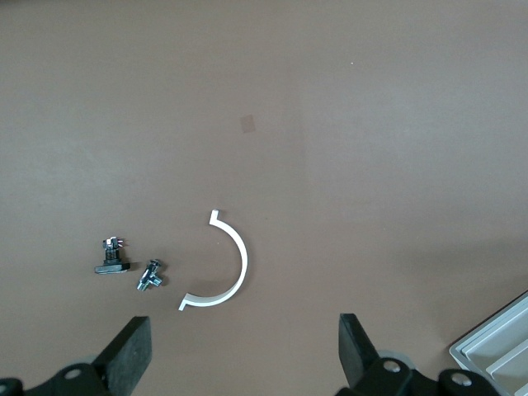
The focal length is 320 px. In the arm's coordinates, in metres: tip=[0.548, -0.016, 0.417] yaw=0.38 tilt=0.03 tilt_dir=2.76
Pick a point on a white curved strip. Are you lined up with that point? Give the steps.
White curved strip: at (244, 264)
Going straight down, the gripper lands at: (265, 219)
Offset right in the image ≈ -0.039 m
Offset up in the image ≈ -0.079 m
Image right, in the arm's axes = (cos(yaw), sin(yaw)) = (cos(0.38), sin(0.38)) = (0.929, 0.371)
Image up, in the arm's axes = (-sin(yaw), cos(yaw)) = (-0.371, 0.929)
Move = offset right × image right + offset up × image up = -0.039 × (0.929, 0.371) + (-0.079) × (-0.371, 0.929) = (-0.007, -0.088) m
New position = tip + move = (0.548, -0.016) + (-0.007, -0.088) = (0.541, -0.104) m
Distance to move = √((-0.007)² + (-0.088)²) = 0.088 m
Lined up (within 0.02 m)? 0.088 ≥ 0.02, so no
